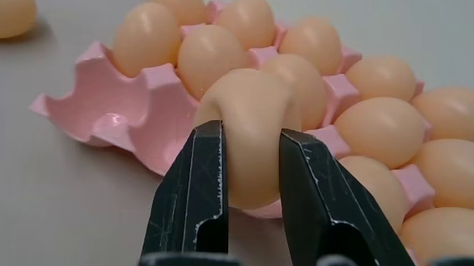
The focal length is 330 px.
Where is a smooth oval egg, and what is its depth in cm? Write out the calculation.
Location: (248, 16)
Opposite edges: (230, 3), (273, 40)
Apparent size = √((273 - 230)² + (40 - 3)²) = 57 px
Real size ≈ 3.8 cm
Depth = focal length × real size / apparent size = 330 × 3.8 / 57 = 22.0 cm
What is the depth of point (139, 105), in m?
0.176
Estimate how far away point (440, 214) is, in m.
0.144
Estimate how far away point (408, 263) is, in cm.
6.4
